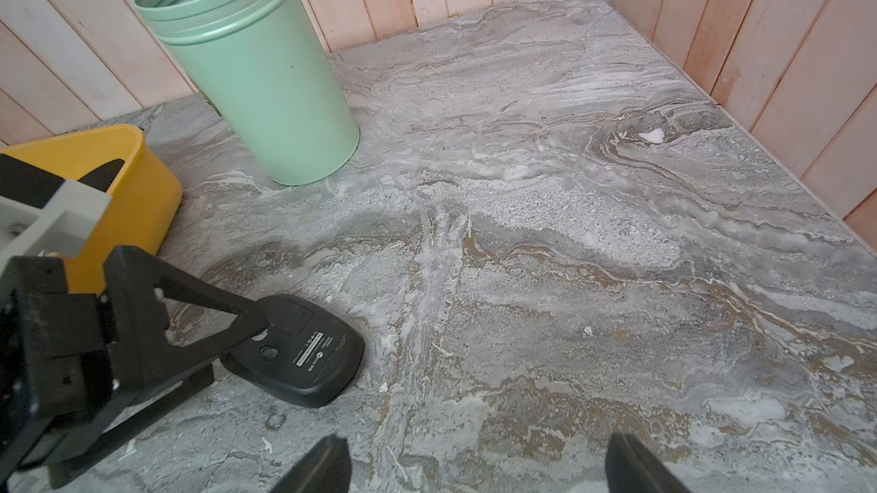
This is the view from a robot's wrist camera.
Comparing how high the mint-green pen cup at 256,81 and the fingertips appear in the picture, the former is higher.
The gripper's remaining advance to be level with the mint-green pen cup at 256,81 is 25.0 centimetres.
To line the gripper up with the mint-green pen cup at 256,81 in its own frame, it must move 7.4 centimetres up.
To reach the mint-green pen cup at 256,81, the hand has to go left.
